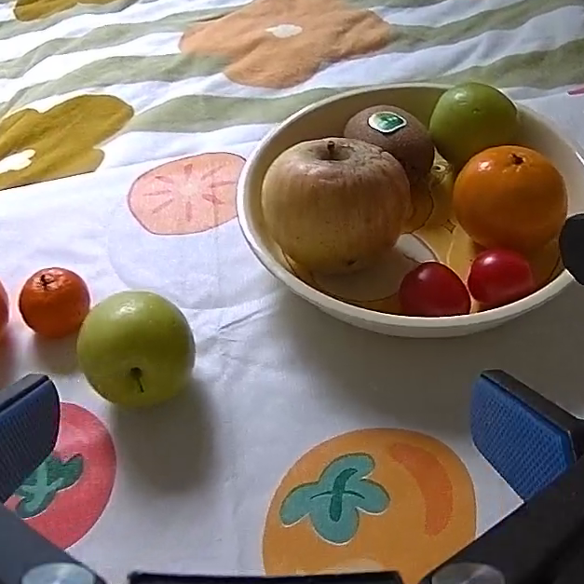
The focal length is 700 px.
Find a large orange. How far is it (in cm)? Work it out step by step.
Position in the image: (510, 189)
Opposite edges: (502, 246), (519, 146)
Size in pixels = √((519 − 502)² + (246 − 146)²) = 101 px
Real size ≈ 5.2 cm
Depth = focal length × real size ÷ size in pixels = 700 × 5.2 ÷ 101 = 36.0 cm
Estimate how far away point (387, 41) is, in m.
0.921
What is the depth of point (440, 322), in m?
0.297
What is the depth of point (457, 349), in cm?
32.6
